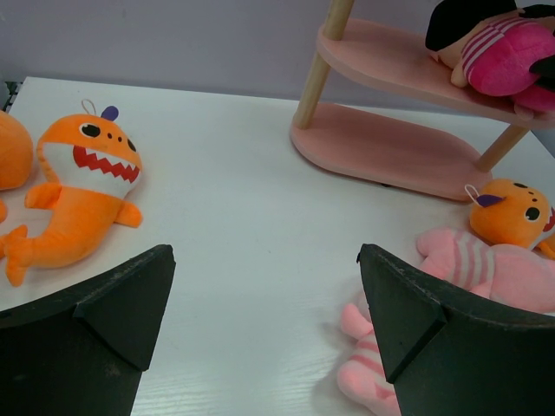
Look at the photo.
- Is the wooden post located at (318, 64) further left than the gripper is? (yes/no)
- No.
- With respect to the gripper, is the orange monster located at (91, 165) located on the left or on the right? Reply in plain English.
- For the orange monster located at (91, 165), it's left.
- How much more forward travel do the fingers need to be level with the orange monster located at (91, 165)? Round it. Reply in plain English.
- Around 0.22 meters to go.
